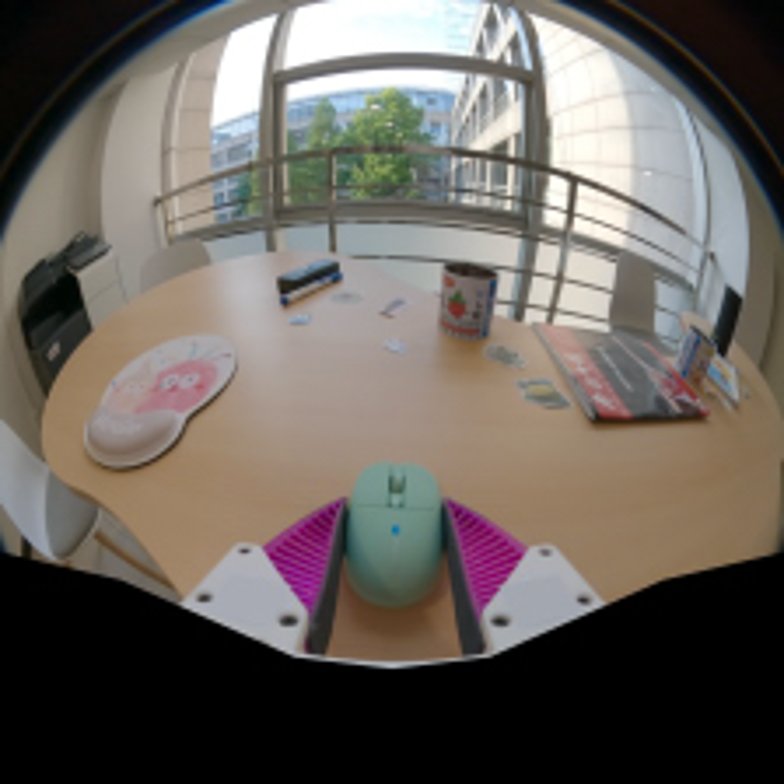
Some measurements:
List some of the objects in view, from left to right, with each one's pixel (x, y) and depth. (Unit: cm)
- pink mouse pad: [152, 400], 27.3 cm
- white chair: [190, 253], 100.0 cm
- small paper sticker: [393, 306], 45.7 cm
- strawberry print mug: [467, 292], 34.4 cm
- small paper sticker: [502, 355], 35.5 cm
- small paper sticker: [544, 393], 30.0 cm
- red and black magazine: [617, 372], 32.7 cm
- white chair: [635, 281], 103.9 cm

